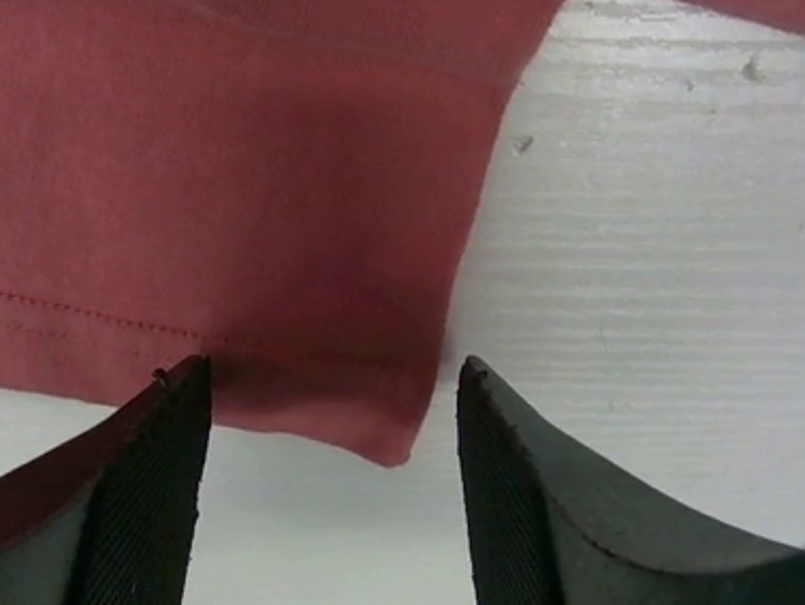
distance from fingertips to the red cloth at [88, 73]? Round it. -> About 7 cm.
